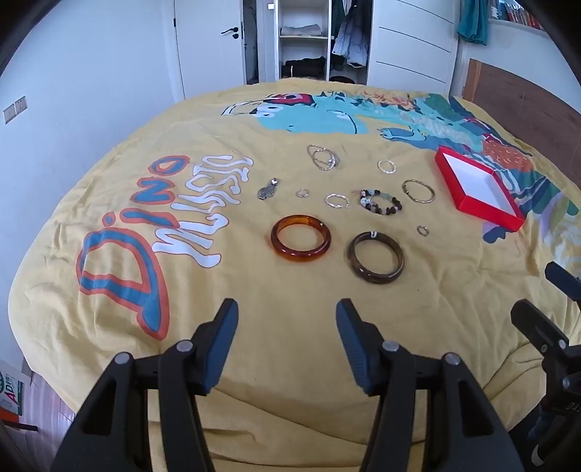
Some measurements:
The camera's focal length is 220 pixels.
Which lies at the greater depth: point <270, 232> or point <247, 293>?
a. point <270, 232>
b. point <247, 293>
-> a. point <270, 232>
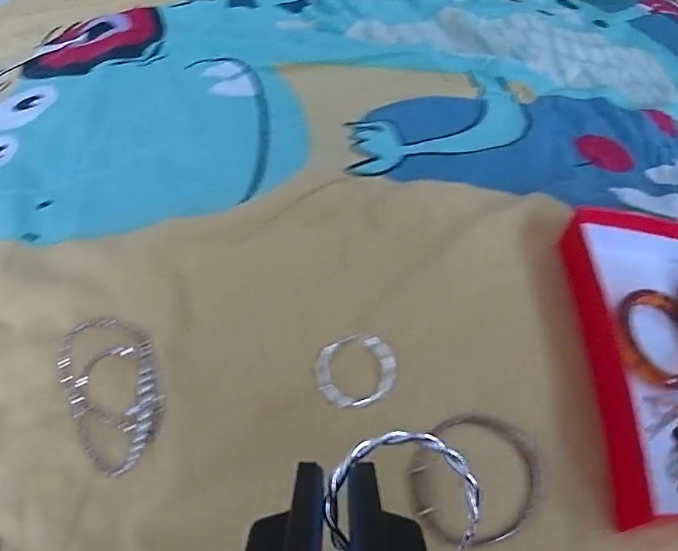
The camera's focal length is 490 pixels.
Which lies at the greater depth: point <25, 289> or point <203, 538>?
a. point <25, 289>
b. point <203, 538>
-> a. point <25, 289>
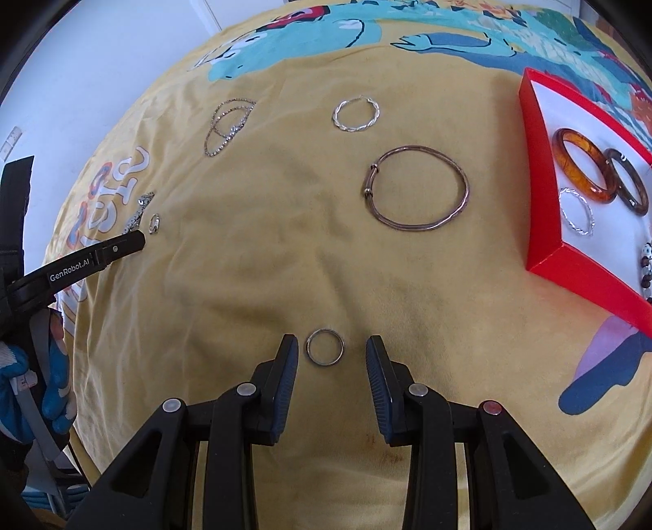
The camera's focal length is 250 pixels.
Which lies at the greater depth: point <502, 263> or point <264, 387>?
a. point <502, 263>
b. point <264, 387>
-> a. point <502, 263>
